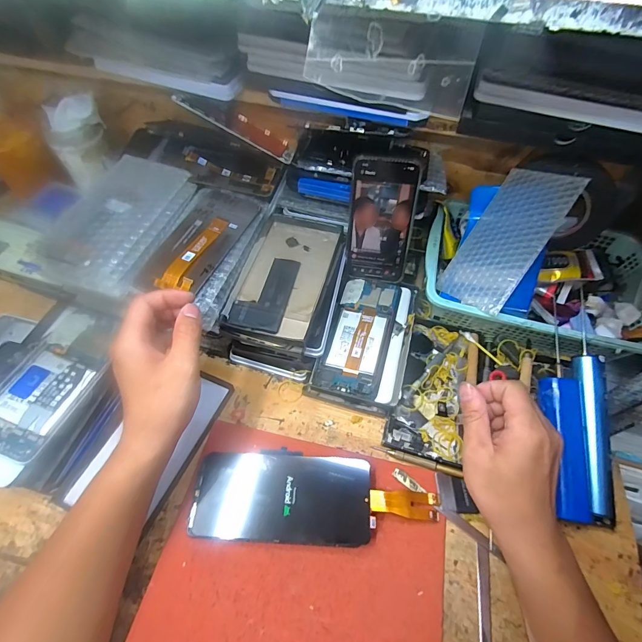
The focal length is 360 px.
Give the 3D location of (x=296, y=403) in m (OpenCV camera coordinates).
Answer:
(-0.028, 0.095, 0.422)

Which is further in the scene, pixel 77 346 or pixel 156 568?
pixel 77 346

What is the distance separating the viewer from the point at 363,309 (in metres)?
0.457

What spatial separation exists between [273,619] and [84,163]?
61.1 centimetres

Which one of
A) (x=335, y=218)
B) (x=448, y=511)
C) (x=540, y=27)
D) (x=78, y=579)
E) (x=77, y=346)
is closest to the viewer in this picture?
(x=540, y=27)

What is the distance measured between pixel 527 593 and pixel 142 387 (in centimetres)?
33.7

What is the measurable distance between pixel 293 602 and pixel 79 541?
0.586 ft

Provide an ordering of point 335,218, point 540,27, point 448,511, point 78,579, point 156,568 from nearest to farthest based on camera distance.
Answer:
point 540,27 → point 78,579 → point 156,568 → point 448,511 → point 335,218

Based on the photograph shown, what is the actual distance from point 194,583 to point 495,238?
46.2 centimetres

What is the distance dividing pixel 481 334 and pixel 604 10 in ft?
1.183

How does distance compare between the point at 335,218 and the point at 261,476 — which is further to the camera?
the point at 335,218

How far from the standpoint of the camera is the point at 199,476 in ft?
1.172

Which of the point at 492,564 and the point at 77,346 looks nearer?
the point at 492,564

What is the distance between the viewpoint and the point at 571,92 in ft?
1.023

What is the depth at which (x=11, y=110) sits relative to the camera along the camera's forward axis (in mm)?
536

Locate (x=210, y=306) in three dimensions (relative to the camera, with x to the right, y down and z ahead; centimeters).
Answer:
(-11.3, -1.5, 37.6)

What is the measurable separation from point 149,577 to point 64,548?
9.2 centimetres

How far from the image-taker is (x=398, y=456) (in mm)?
387

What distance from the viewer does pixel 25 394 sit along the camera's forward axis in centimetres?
36.0

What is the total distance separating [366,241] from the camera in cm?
45.2

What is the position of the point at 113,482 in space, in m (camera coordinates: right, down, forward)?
(-0.160, 0.125, 0.281)

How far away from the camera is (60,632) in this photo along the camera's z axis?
0.255 metres

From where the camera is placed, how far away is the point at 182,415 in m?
0.302
